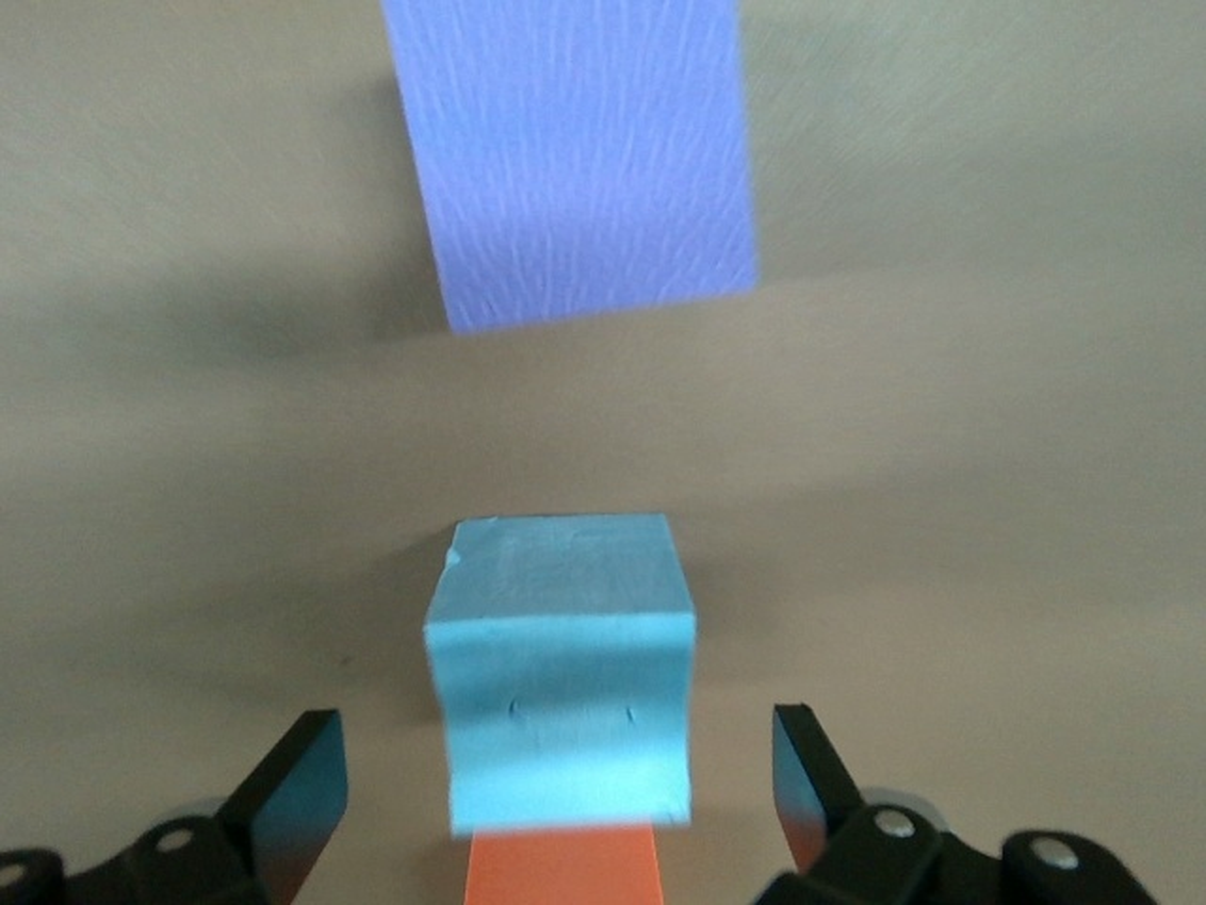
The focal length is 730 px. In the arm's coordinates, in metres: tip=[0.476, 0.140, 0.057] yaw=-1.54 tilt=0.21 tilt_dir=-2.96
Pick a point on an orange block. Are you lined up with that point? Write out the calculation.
Orange block: at (562, 873)
Where the gripper would land: (559, 721)
Offset right in the image ≈ -0.003 m
Offset up in the image ≈ -0.092 m
Image right, in the arm's axes = (cos(yaw), sin(yaw)) = (cos(-1.54), sin(-1.54)) = (0.031, -1.000)
Image up, in the arm's axes = (-sin(yaw), cos(yaw)) = (1.000, 0.031)
Move = offset right × image right + offset up × image up = -0.003 × (0.031, -1.000) + (-0.092) × (1.000, 0.031) = (-0.092, 0.000) m
Goal = tip + move = (0.476, 0.140) + (-0.092, 0.000) = (0.384, 0.140) m
Length of the move = √((-0.092)² + 0.000²) = 0.092 m
Lined up (within 0.02 m)? 0.092 ≥ 0.02, so no
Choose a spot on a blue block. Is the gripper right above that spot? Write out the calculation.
Blue block: at (562, 668)
Where the gripper would land: (559, 721)
Offset right in the image ≈ 0.001 m
Offset up in the image ≈ 0.016 m
Image right, in the arm's axes = (cos(yaw), sin(yaw)) = (cos(-1.54), sin(-1.54)) = (0.031, -1.000)
Image up, in the arm's axes = (-sin(yaw), cos(yaw)) = (1.000, 0.031)
Move = offset right × image right + offset up × image up = 0.001 × (0.031, -1.000) + 0.016 × (1.000, 0.031) = (0.016, -0.001) m
Goal = tip + move = (0.476, 0.140) + (0.016, -0.001) = (0.492, 0.139) m
Length of the move = √(0.016² + (-0.001)²) = 0.016 m
Lined up (within 0.02 m)? 0.016 < 0.02, so yes
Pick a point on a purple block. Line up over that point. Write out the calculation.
Purple block: at (575, 159)
Where the gripper would land: (559, 721)
Offset right in the image ≈ 0.007 m
Offset up in the image ≈ 0.117 m
Image right, in the arm's axes = (cos(yaw), sin(yaw)) = (cos(-1.54), sin(-1.54)) = (0.031, -1.000)
Image up, in the arm's axes = (-sin(yaw), cos(yaw)) = (1.000, 0.031)
Move = offset right × image right + offset up × image up = 0.007 × (0.031, -1.000) + 0.117 × (1.000, 0.031) = (0.117, -0.003) m
Goal = tip + move = (0.476, 0.140) + (0.117, -0.003) = (0.593, 0.137) m
Length of the move = √(0.117² + (-0.003)²) = 0.117 m
Lined up to begin with (within 0.02 m)? 0.117 ≥ 0.02, so no
